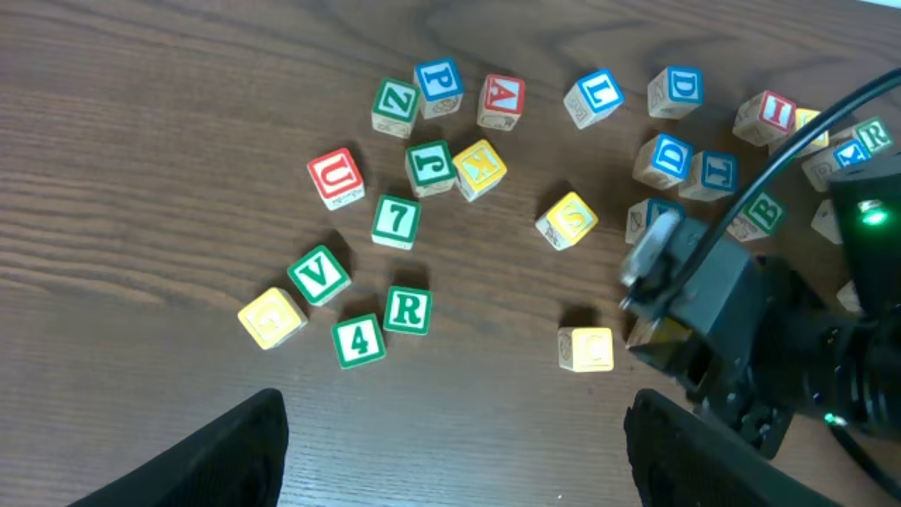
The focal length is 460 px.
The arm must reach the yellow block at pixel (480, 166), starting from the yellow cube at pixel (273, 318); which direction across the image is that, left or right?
Right.
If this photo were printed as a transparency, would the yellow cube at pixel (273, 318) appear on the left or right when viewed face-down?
Right.
